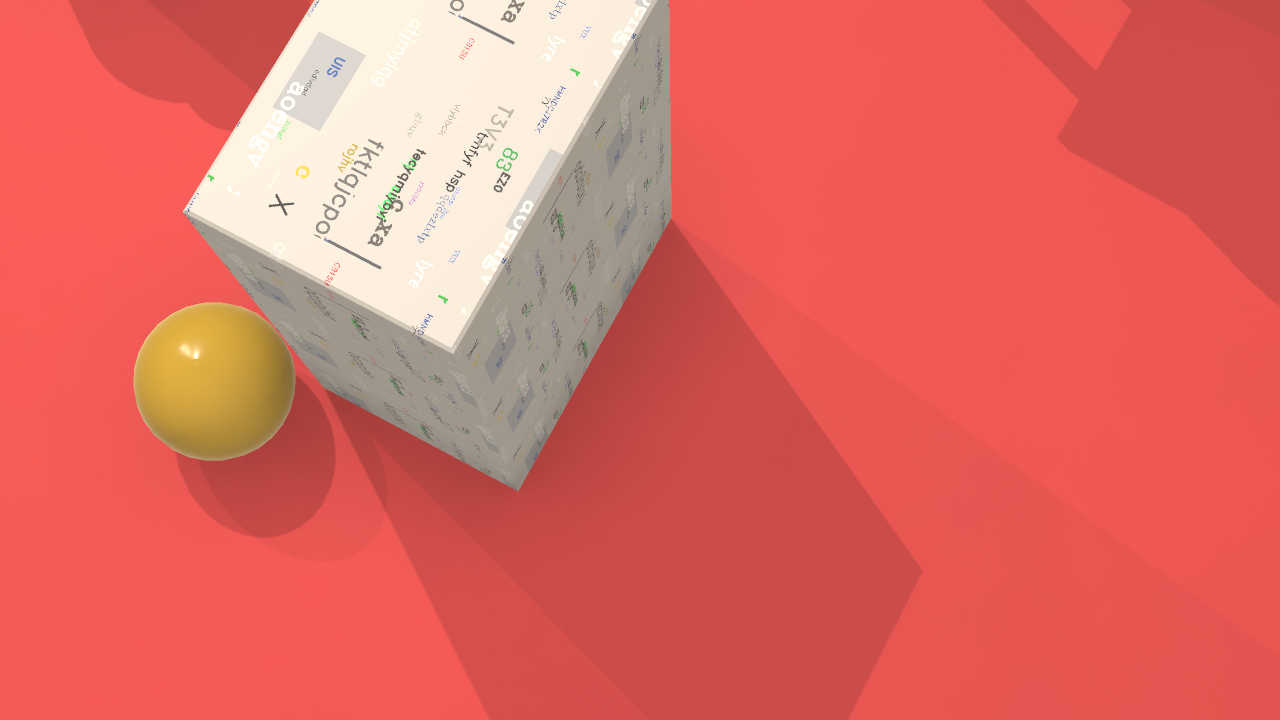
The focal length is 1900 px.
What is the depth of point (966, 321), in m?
0.54
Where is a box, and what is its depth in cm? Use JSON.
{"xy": [451, 205], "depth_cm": 38.0}
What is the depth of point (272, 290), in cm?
41.6
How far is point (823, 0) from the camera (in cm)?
55.9
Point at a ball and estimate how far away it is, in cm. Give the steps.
Position in the image: (214, 381)
Endpoints: (164, 319), (263, 443)
Size in the image = √((263 - 164)² + (443 - 319)²) = 159 px
Actual size ≈ 4.2 cm
Depth = focal length × actual size / size in the image = 1900 × 4.2 / 159 = 50.2 cm
